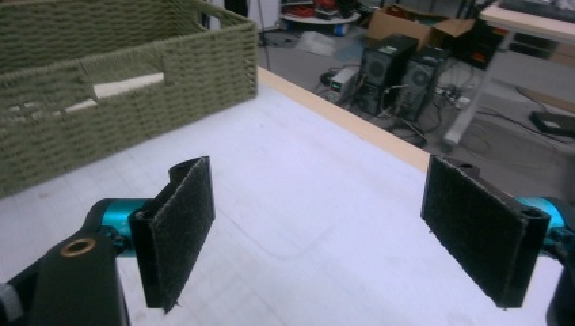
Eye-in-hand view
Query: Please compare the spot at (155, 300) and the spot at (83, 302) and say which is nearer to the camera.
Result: The spot at (83, 302) is closest.
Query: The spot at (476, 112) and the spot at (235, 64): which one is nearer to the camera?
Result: It looks like the spot at (235, 64) is nearer.
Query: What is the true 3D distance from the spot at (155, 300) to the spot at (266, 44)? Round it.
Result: Approximately 261 cm.
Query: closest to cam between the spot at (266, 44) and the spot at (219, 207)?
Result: The spot at (219, 207) is closest.
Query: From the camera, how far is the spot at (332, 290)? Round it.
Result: Estimated at 26 cm.
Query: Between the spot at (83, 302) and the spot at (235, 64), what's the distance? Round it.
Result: 43 cm or so.
